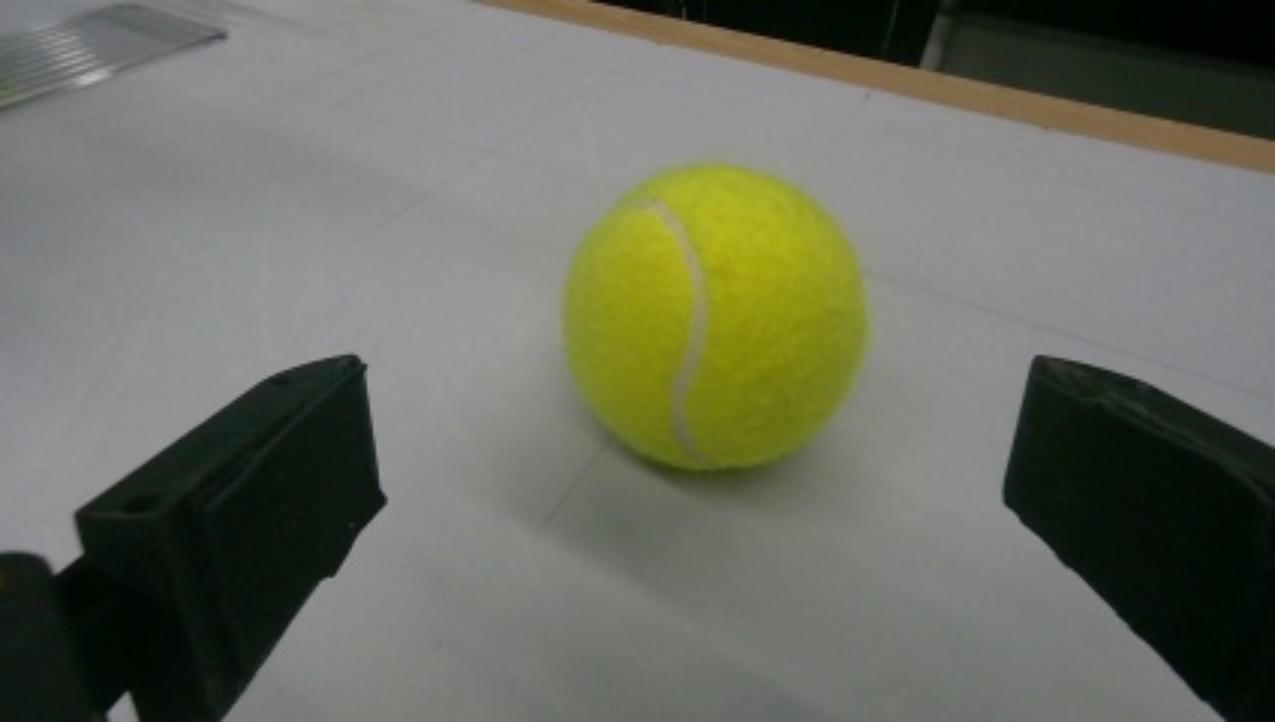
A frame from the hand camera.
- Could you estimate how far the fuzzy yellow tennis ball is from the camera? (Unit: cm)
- The fuzzy yellow tennis ball sits about 11.6 centimetres away.
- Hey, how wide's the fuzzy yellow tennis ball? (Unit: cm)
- I'd estimate 6.0 centimetres.
